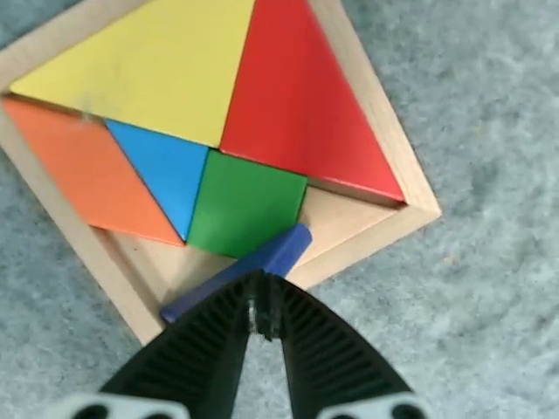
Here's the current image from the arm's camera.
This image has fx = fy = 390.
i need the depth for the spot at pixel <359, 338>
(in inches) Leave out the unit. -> 3.7
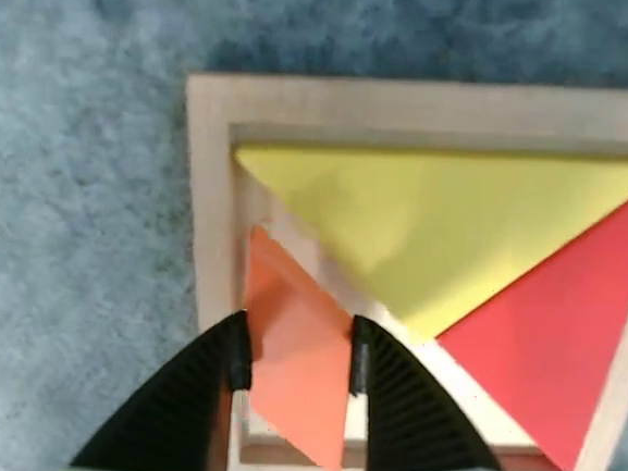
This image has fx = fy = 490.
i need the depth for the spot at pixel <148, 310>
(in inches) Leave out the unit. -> 5.4
